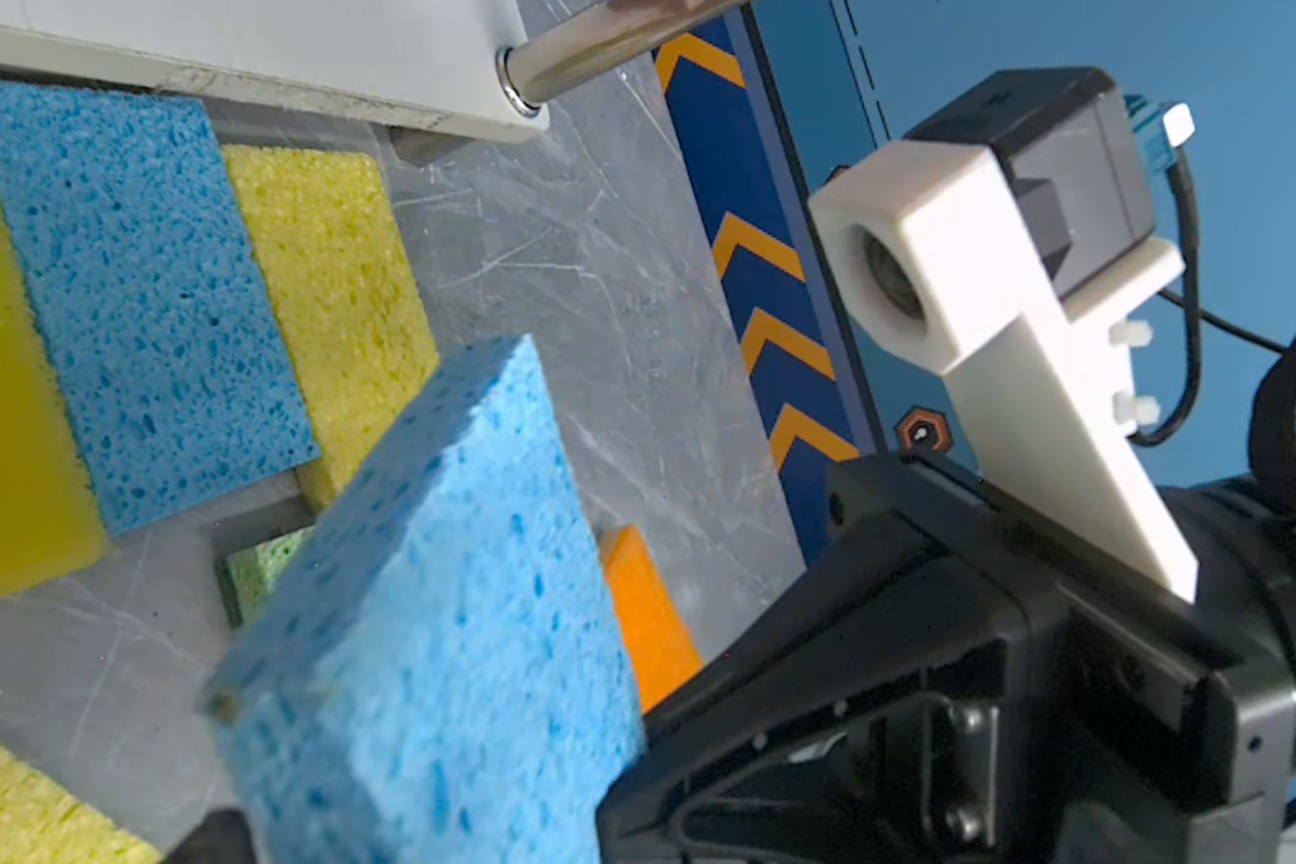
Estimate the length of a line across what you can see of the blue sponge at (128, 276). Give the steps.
Actual size ≈ 7.2 cm
Edges: (33, 311), (246, 235)
Size in the image = √((246 - 33)² + (311 - 235)²) = 226 px
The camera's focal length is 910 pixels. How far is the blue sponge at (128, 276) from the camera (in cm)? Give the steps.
Depth = focal length · actual size / size in the image = 910 · 7.2 / 226 = 29.0 cm
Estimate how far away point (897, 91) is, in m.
0.738
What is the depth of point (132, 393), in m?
0.259
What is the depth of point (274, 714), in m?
0.089
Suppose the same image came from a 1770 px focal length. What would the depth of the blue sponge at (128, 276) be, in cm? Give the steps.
Depth = focal length · actual size / size in the image = 1770 · 7.2 / 226 = 56.4 cm
